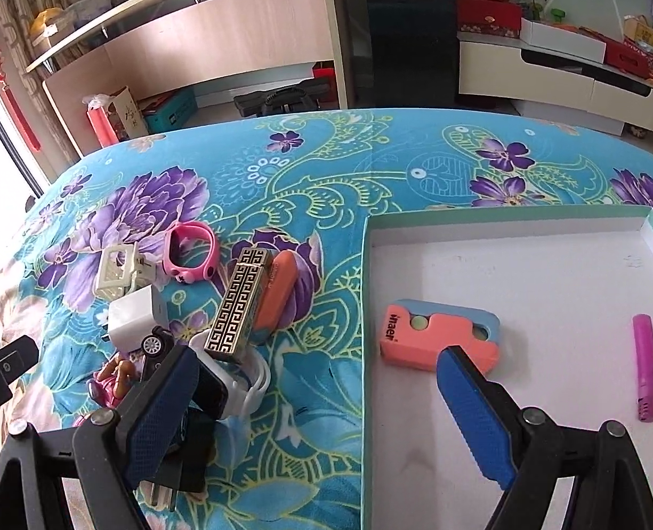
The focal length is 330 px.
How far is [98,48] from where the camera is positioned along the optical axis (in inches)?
41.88

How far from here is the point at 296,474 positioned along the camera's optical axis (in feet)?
0.499

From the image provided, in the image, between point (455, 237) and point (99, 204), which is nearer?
point (455, 237)

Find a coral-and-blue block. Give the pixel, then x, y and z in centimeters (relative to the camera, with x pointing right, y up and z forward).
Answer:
(440, 328), at (6.5, -3.6, 17.5)

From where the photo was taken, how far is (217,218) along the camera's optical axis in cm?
29.4

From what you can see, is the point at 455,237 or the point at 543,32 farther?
the point at 543,32

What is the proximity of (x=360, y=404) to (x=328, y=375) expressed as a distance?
2.7cm

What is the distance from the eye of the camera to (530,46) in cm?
90.5

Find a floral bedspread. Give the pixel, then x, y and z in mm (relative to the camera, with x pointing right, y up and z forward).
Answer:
[296, 171], at (-30, 94, 319)

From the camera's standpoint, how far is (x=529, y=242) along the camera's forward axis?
227mm

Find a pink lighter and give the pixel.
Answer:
[646, 368]

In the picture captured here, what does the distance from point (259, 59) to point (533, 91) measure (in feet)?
3.904

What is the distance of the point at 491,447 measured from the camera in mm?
69

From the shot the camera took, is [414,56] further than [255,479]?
Yes

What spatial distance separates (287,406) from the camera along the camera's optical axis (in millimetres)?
181

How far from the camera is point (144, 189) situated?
0.355 meters

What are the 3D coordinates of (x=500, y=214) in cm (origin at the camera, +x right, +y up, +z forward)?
(13.2, 3.7, 22.1)

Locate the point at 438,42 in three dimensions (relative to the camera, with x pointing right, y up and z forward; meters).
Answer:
(0.415, 0.804, 0.937)

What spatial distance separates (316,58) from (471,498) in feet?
4.900

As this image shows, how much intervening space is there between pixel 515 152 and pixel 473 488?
32.0 cm
